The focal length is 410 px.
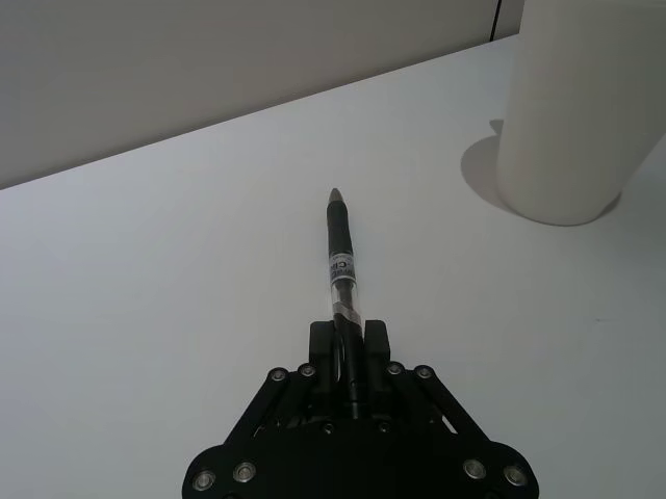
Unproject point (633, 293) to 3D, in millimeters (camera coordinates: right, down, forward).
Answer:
(160, 22, 215)

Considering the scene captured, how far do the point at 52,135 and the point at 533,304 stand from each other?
342 mm

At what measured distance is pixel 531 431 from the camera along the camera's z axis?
0.165 metres

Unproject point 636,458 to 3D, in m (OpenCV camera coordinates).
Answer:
(0.119, 0.081, 0.158)

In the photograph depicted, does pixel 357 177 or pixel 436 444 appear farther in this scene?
pixel 357 177

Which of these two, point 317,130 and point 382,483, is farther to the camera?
point 317,130

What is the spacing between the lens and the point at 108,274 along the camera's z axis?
0.780 ft

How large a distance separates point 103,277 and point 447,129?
264mm

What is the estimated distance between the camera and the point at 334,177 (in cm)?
29.1

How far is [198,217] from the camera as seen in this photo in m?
0.269

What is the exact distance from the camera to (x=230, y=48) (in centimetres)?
32.0

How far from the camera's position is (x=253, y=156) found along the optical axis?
0.312 metres

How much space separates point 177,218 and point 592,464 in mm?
253

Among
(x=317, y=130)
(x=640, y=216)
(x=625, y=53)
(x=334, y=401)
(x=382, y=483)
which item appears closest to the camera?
(x=382, y=483)

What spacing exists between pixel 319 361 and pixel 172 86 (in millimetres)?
265

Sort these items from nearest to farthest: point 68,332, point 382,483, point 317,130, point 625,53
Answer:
point 382,483
point 625,53
point 68,332
point 317,130

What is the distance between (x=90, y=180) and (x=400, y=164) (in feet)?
0.746

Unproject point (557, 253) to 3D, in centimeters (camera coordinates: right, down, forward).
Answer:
(13.0, 0.1, 23.5)

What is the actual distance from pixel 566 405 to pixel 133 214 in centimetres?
26.9

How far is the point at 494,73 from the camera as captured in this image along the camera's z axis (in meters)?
0.380

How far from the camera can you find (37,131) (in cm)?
29.2

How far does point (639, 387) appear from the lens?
0.588ft

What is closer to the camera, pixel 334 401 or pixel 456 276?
pixel 334 401
